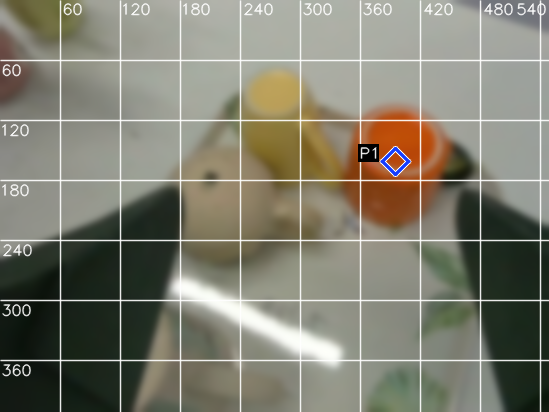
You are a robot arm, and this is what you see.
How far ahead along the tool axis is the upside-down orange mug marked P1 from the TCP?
15.3 centimeters

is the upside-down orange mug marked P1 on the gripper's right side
yep

